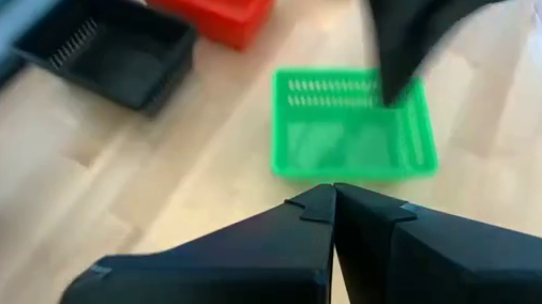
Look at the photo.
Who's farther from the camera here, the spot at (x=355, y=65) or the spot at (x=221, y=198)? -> spot at (x=355, y=65)
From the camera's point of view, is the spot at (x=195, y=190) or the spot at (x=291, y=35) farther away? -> spot at (x=291, y=35)
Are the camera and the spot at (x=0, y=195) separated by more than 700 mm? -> no
